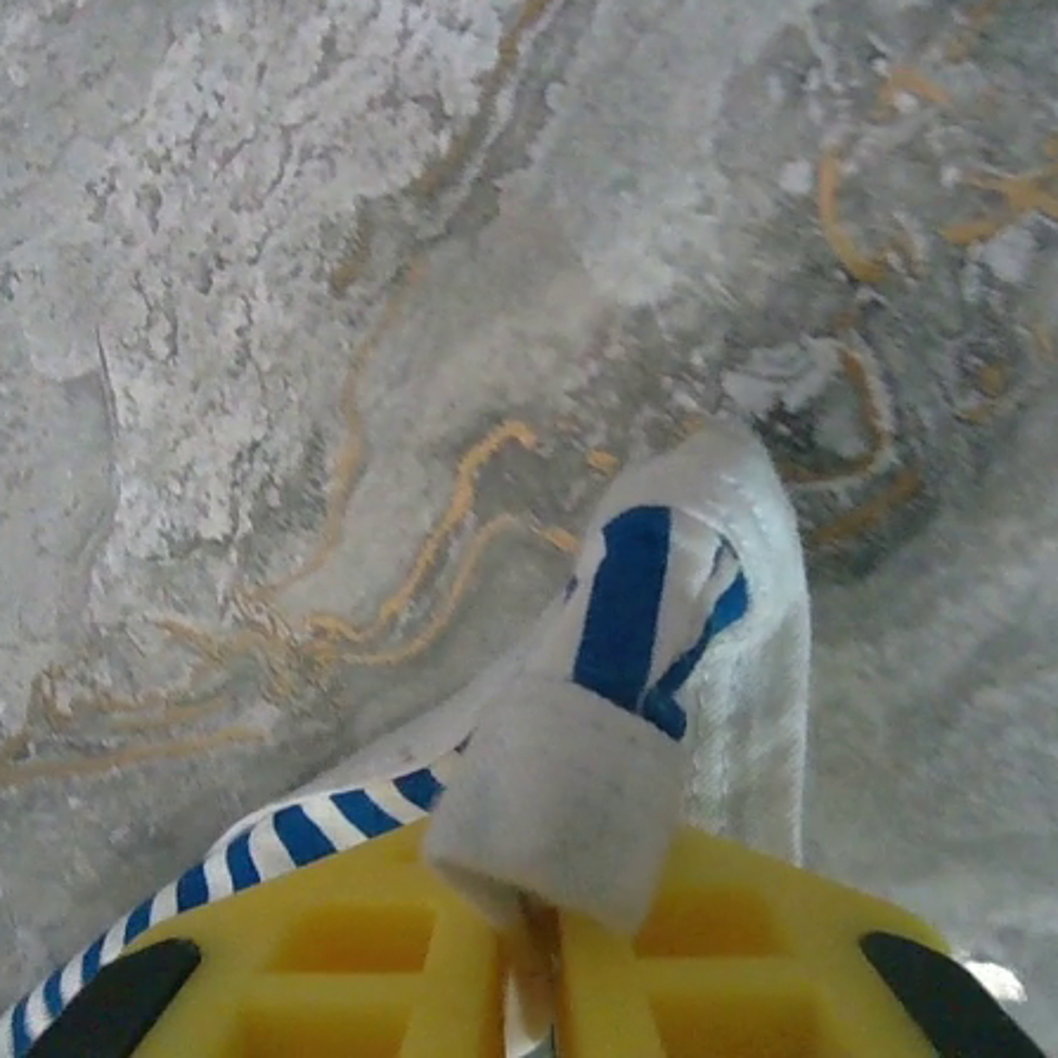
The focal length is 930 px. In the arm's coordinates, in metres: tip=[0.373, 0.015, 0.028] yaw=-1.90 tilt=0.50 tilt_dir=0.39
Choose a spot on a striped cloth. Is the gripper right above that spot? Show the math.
Striped cloth: pixel (559, 808)
Going straight down, the gripper lands at: (566, 794)
Gap right in the image ≈ 0.011 m
Gap up in the image ≈ 0.014 m
Image right, in the arm's axes = (cos(yaw), sin(yaw)) = (cos(-1.90), sin(-1.90)) = (-0.323, -0.946)
Image up, in the arm's axes = (-sin(yaw), cos(yaw)) = (0.946, -0.323)
Move = gap right × image right + gap up × image up = 0.011 × (-0.323, -0.946) + 0.014 × (0.946, -0.323) = (0.010, -0.015) m
Goal = tip + move = (0.373, 0.015) + (0.010, -0.015) = (0.383, 0.000) m
Distance to move = √(0.010² + (-0.015)²) = 0.018 m
Lined up (within 0.02 m)? 0.018 < 0.02, so yes
